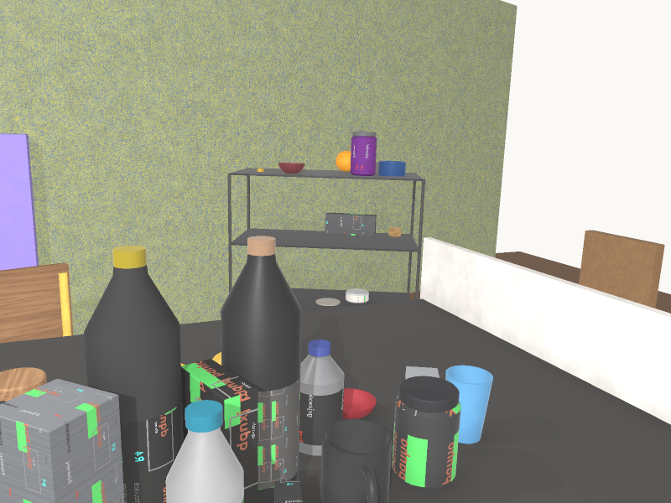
How far back from the lens is the jar located at [426, 432]?
A. 11 in
B. 7 in
C. 26 in
D. 17 in
=> C. 26 in
Which is the closer of the two, the bottle located at [267, 358] or the cup located at [470, 399]?
A. the bottle
B. the cup
=> A. the bottle
Depth reading at the point at [305, 346]?
A. 29 in
B. 45 in
=> B. 45 in
In this picture, how far from the camera is the point at [262, 256]?
A. 23 in
B. 12 in
=> A. 23 in
Quick one: depth of the point at [377, 319]?
A. 150 in
B. 88 in
C. 52 in
D. 31 in
=> C. 52 in
Need depth of the point at [85, 448] from the camera.
A. 18 in
B. 9 in
C. 35 in
D. 5 in
=> A. 18 in
please estimate depth for the point at [301, 400]
A. 63 in
B. 29 in
C. 136 in
D. 291 in
=> B. 29 in
how about the point at [189, 458], is it farther than 10 in from the camera
A. Yes
B. No
=> A. Yes
